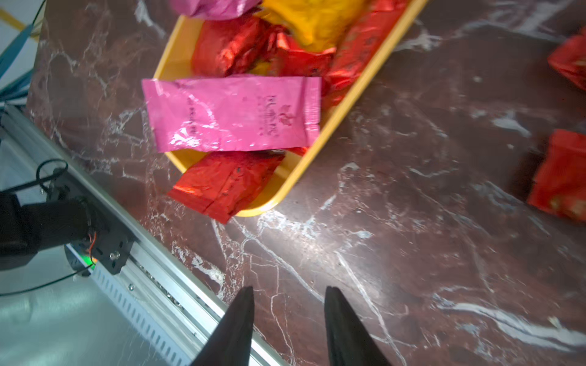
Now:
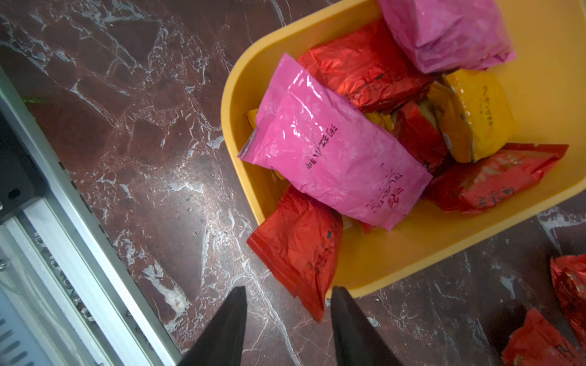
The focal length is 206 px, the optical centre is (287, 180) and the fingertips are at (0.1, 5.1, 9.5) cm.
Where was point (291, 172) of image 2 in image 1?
[188, 143]
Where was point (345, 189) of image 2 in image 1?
[227, 132]
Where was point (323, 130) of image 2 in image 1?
[186, 105]
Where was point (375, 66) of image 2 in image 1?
[220, 38]
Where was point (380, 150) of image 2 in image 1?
[234, 90]
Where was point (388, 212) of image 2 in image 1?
[293, 129]
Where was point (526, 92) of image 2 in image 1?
out of view
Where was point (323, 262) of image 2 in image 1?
[232, 188]
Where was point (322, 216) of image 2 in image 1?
[234, 160]
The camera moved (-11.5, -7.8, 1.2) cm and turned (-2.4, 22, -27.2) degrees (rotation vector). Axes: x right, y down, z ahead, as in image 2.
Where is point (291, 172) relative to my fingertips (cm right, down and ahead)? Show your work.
Match in image 1: (188, 143)
Lens distortion: small
Without the rotation = (188, 143) rotated by (2.4, -22, 27.2) degrees = (107, 45)
Parallax in x = 107 - 291 = -184 px
Pixels from centre = 107 - 287 = -180 px
Depth = (focal length * move right - pixels from centre * move ahead) / parallax = (206 * (-11.5) - (-180) * 1.2) / (-184) = (-2369 - (-216)) / (-184) = -2153 / (-184) = 11.7 cm
Right of the camera = (x - centre x) * depth / focal length = (291 - 287) * 11.7 / 206 = 0.2 cm
Down from the camera = (y - centre y) * depth / focal length = (172 - 180) * 11.7 / 206 = -0.5 cm
Offset = (right, down, depth) - fingertips = (0.2, -0.5, 11.7) - (0.1, 5.1, 9.5) = (0.1, -5.6, 2.2) cm
Would the fingertips close on that exact spot? no
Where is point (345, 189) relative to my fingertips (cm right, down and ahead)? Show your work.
Match in image 1: (227, 132)
Lens distortion: small
Without the rotation = (227, 132) rotated by (2.4, -22, 27.2) degrees = (167, 65)
Parallax in x = 167 - 345 = -178 px
Pixels from centre = 167 - 287 = -120 px
Depth = (focal length * move right - pixels from centre * move ahead) / parallax = (206 * (-11.5) - (-120) * 1.2) / (-178) = (-2369 - (-144)) / (-178) = -2225 / (-178) = 12.5 cm
Right of the camera = (x - centre x) * depth / focal length = (345 - 287) * 12.5 / 206 = 3.5 cm
Down from the camera = (y - centre y) * depth / focal length = (189 - 180) * 12.5 / 206 = 0.5 cm
Offset = (right, down, depth) - fingertips = (3.5, 0.5, 12.5) - (0.1, 5.1, 9.5) = (3.4, -4.6, 3.0) cm
Would the fingertips close on that exact spot? no
